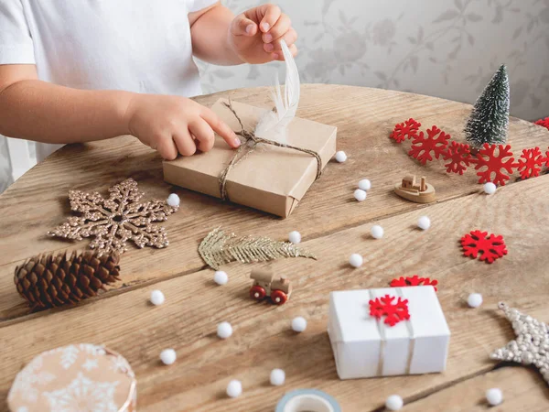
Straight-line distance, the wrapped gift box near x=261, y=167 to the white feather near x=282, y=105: 8.8 centimetres.
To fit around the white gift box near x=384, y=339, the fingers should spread 10.0 centimetres.
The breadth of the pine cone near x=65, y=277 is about 4.5 centimetres.
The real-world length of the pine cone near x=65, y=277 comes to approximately 9.1 centimetres.
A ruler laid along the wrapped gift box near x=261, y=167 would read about 17.4 centimetres.
